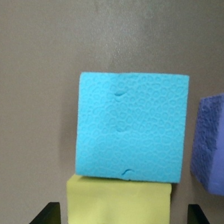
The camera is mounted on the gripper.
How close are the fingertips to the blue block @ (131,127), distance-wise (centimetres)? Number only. 8.0
